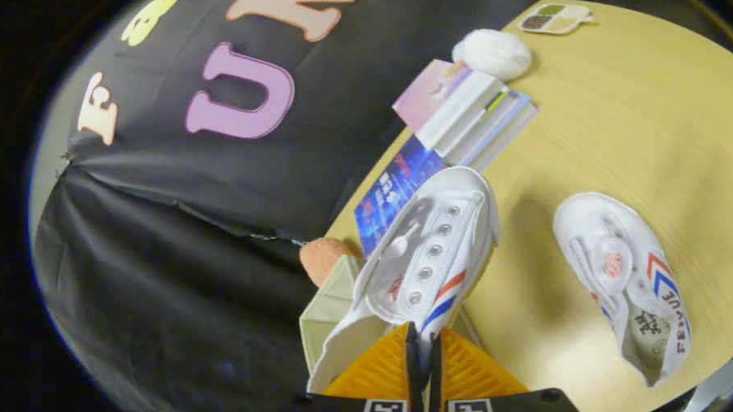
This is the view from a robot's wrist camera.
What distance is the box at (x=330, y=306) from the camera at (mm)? Looks like 381 millimetres.
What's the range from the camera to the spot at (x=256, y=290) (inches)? The depth is 29.7 inches.
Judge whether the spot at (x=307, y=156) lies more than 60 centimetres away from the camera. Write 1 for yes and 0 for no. 1
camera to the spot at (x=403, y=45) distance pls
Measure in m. 0.582 metres or so.
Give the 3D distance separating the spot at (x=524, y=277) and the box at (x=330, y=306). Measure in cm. Best guess: 28.3 centimetres.
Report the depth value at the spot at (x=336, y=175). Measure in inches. The depth is 33.6 inches.
